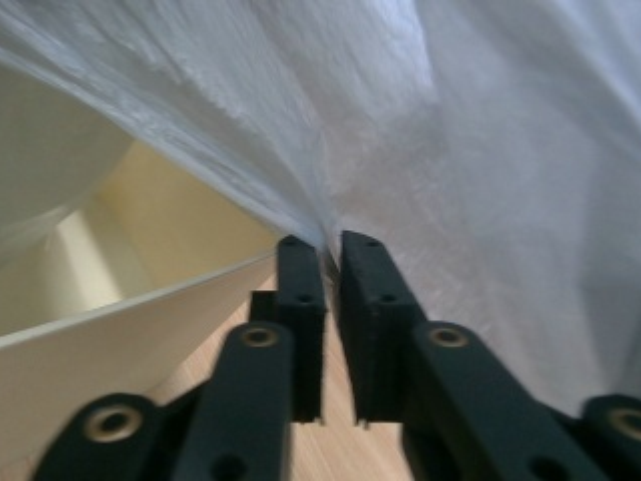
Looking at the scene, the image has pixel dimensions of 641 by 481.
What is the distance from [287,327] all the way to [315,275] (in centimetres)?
1.5

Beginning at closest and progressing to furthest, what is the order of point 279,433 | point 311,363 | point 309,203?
1. point 279,433
2. point 311,363
3. point 309,203

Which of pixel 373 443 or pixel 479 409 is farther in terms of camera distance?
pixel 373 443

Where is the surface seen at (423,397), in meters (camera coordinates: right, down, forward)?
(0.014, 0.022, 0.061)

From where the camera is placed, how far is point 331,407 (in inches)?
11.17

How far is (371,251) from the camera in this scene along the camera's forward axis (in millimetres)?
95

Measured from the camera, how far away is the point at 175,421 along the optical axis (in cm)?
5.6

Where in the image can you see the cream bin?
(69, 351)

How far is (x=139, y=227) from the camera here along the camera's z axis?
0.276m

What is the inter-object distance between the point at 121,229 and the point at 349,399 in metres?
0.192

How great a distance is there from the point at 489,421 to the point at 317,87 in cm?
9.6

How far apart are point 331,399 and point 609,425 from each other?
9.84 inches

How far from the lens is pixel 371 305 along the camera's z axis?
0.075 metres

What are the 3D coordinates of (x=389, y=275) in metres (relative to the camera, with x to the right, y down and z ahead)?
(0.013, 0.007, 0.084)

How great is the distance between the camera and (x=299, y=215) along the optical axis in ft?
0.337

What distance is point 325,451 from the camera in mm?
262

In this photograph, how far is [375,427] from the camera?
0.294 m
